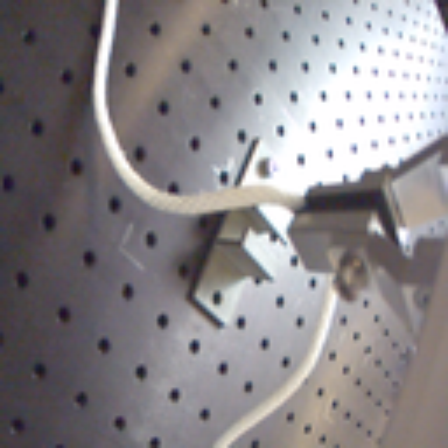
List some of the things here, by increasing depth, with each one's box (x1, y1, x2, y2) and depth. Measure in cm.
1. white cable: [94, 0, 301, 214], 14.1 cm
2. metal bracket: [192, 140, 294, 326], 19.5 cm

